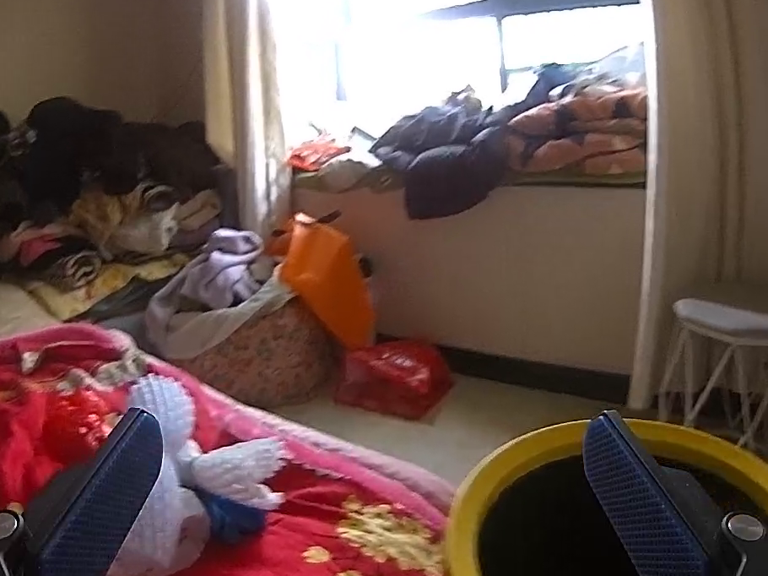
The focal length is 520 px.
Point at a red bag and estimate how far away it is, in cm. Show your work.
Location: (403, 379)
Edges: (343, 364), (450, 388)
Size in pixels = √((450 - 343)² + (388 - 364)²) = 110 px
Physical size ≈ 34.7 cm
Distance from the camera = focal length × physical size / size in pixels = 520 × 34.7 / 110 = 164.0 cm
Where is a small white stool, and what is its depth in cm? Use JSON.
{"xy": [746, 317], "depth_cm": 82.0}
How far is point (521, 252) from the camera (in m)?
1.517
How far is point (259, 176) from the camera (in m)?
1.940
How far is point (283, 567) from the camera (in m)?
0.294
